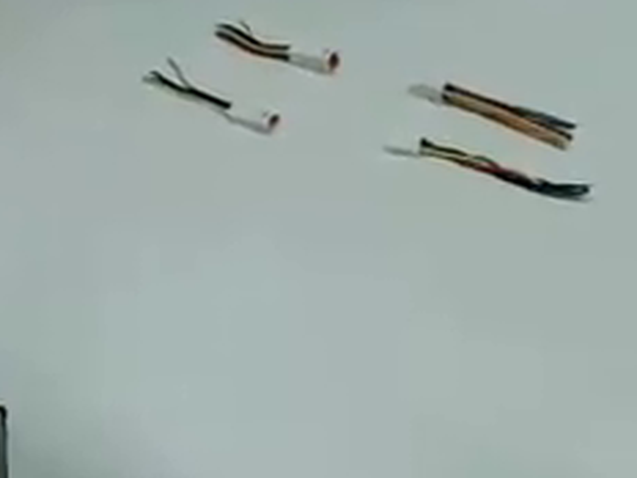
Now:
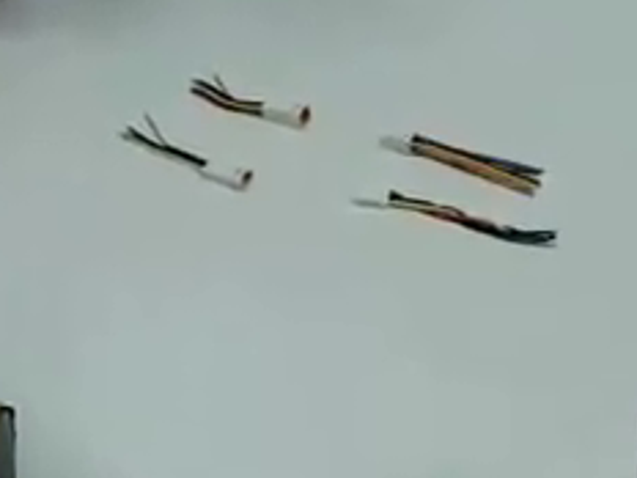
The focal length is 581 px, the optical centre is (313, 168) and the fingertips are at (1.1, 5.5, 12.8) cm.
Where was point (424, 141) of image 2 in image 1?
[456, 90]
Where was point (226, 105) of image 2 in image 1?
[252, 49]
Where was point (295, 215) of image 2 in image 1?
[322, 161]
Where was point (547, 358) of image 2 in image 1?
[575, 315]
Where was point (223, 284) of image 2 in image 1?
[248, 230]
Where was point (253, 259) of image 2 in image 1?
[279, 205]
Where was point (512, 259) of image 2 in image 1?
[542, 212]
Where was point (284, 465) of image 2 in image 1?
[303, 417]
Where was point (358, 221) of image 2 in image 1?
[387, 168]
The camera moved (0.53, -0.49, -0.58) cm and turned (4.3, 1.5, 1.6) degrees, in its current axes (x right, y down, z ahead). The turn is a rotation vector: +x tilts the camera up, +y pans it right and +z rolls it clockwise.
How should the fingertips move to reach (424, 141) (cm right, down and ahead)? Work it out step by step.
Match in image 1: (456, 90)
Lens distortion: too large to triangulate
Depth ≈ 28.6 cm
Right of the camera = (x - centre x) · depth / focal length = (424 - 313) · 28.6 / 581 = 5.5 cm
Down from the camera = (y - centre y) · depth / focal length = (141 - 168) · 28.6 / 581 = -1.3 cm
From the fingertips = (right, down, depth) - fingertips = (5.5, -1.3, 28.6) - (1.1, 5.5, 12.8) = (4.4, -6.8, 15.8) cm
Between the fingers? no
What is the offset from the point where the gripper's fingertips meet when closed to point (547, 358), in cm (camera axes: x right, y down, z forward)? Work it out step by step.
Match in image 1: (575, 315)
Lens distortion: too large to triangulate
Depth ≈ 19.5 cm
Right of the camera ≈ 8.7 cm
Down from the camera ≈ 7.0 cm
From the fingertips = (right, down, depth) - fingertips = (8.7, 7.0, 19.5) - (1.1, 5.5, 12.8) = (7.6, 1.5, 6.7) cm
Between the fingers? no
